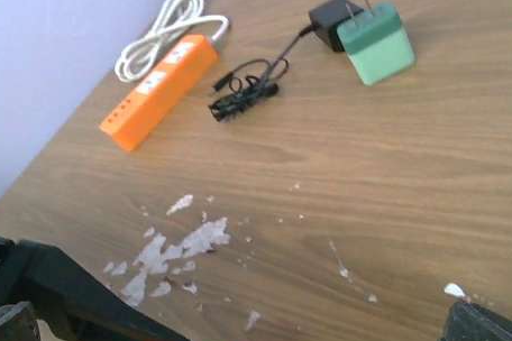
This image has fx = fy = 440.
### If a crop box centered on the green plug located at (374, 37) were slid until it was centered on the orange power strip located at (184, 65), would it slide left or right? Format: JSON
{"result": "left"}

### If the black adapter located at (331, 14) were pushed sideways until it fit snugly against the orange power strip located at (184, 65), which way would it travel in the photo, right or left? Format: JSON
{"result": "left"}

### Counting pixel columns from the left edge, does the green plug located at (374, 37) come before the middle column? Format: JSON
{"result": "no"}

